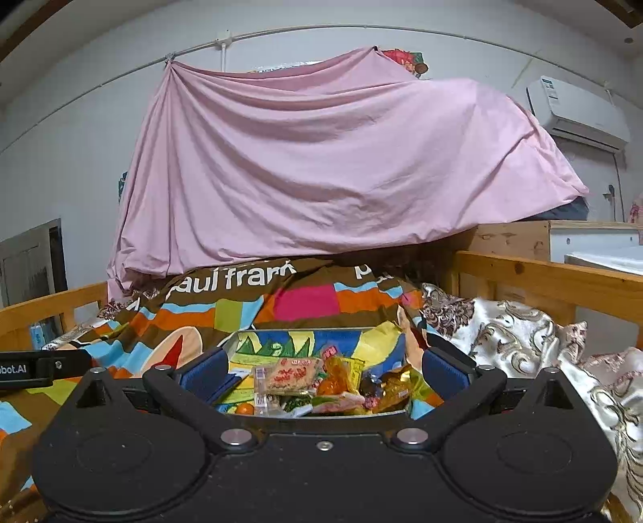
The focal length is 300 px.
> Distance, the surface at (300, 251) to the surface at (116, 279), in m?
0.643 metres
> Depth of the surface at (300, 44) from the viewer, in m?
1.038 metres
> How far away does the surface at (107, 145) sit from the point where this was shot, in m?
1.057 metres
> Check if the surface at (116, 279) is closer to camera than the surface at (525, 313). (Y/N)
N
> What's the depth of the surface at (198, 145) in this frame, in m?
0.946 metres
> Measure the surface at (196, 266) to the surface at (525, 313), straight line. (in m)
0.855 metres
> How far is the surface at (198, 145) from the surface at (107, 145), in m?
0.624 metres
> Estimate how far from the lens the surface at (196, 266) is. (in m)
0.863 metres
